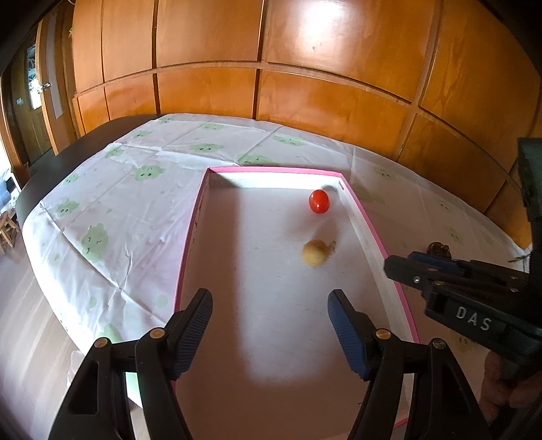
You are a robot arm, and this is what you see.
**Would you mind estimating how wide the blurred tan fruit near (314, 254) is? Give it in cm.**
Maybe 2.5 centimeters.

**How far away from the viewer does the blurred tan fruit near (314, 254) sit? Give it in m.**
The camera is 0.185 meters from the blurred tan fruit near (314, 254).

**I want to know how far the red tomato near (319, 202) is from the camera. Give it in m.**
Around 0.240 meters.

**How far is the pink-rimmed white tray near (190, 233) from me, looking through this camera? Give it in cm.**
18.2 centimeters, roughly.

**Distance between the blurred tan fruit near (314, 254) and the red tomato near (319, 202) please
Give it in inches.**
Somewhere around 3.2 inches.

